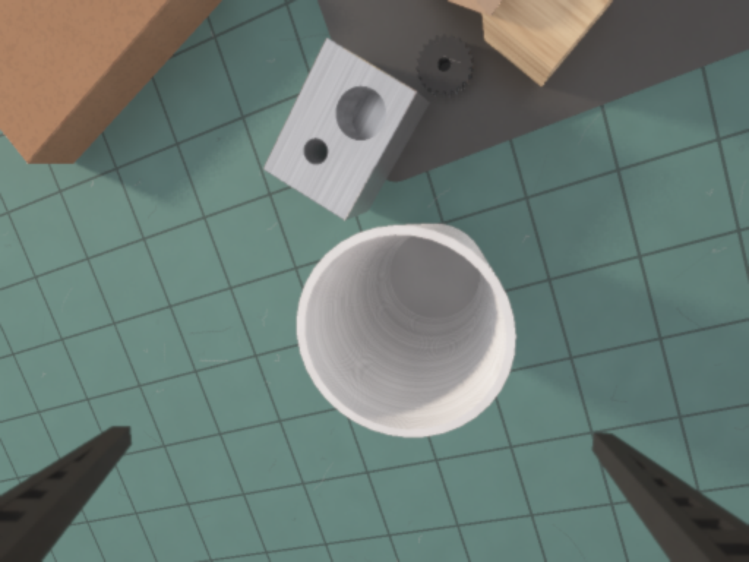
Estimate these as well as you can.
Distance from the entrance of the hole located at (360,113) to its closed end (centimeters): 2.9
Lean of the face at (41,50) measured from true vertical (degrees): 90
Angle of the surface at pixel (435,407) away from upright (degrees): 6
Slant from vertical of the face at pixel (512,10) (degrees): 90
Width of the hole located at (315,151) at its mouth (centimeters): 1.2
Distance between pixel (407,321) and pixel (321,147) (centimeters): 9.9
